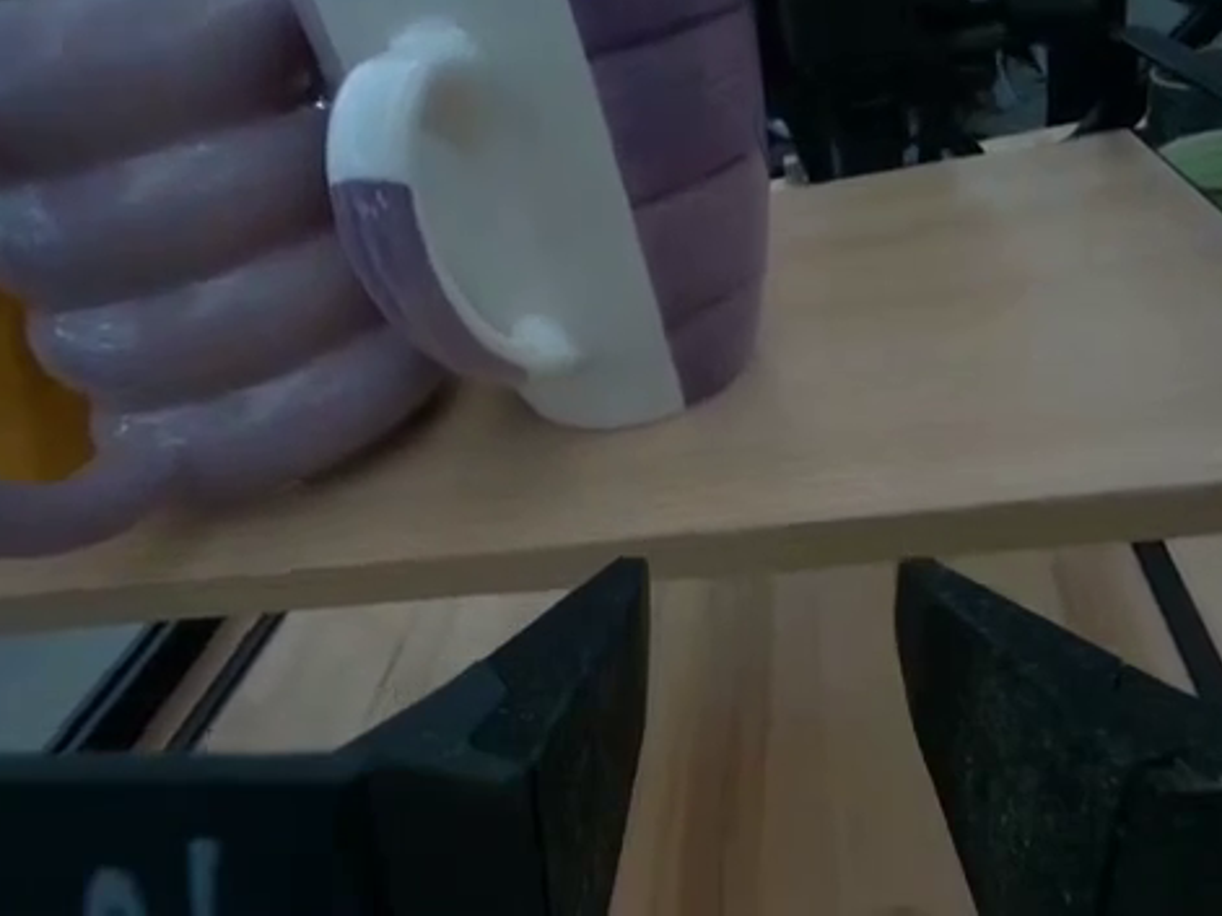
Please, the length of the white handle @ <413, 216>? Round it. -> 0.05 m
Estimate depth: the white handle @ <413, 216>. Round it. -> 0.12 m
